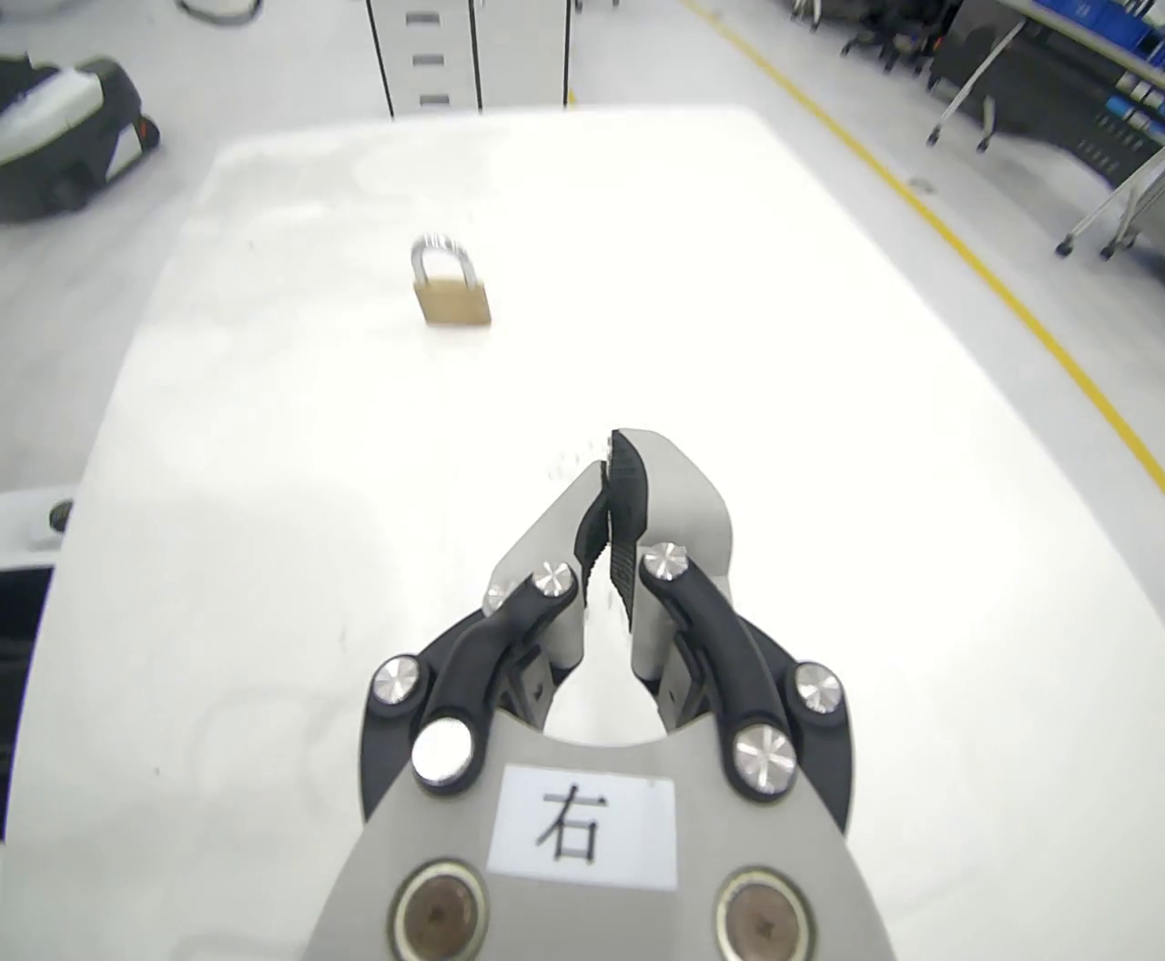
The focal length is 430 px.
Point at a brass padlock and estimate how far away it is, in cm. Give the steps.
Location: (447, 298)
Opposite edges: (439, 235), (456, 324)
Size in pixels = sqrt((456 - 439)**2 + (324 - 235)**2) = 91 px
Physical size ~ 5.8 cm
Distance from the camera = focal length * physical size / size in pixels = 430 * 5.8 / 91 = 27.4 cm
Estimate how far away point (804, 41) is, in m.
3.206
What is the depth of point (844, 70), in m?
2.919
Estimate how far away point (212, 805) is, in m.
0.158
